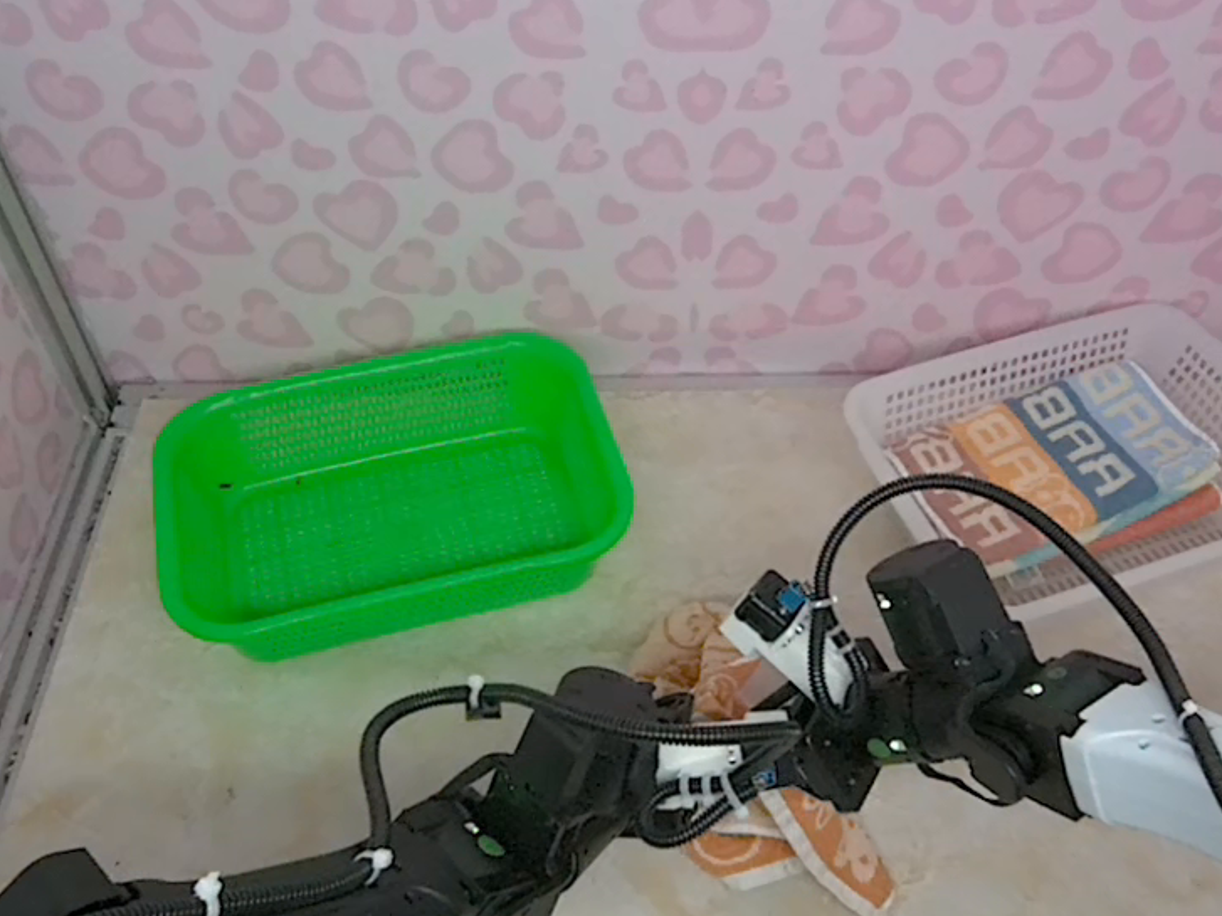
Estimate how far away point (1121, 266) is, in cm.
116.5
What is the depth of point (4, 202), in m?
1.07
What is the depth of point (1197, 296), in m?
1.21
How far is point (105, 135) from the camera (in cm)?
105.1
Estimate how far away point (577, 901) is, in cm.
90.4
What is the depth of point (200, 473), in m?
1.09
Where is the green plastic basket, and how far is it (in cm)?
(296, 513), 113.6 cm
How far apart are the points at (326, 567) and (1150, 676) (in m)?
0.70
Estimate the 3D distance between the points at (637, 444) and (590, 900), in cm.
44.4
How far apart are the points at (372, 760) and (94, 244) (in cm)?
70.5
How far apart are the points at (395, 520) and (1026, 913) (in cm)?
61.1
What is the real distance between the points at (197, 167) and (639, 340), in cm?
43.1
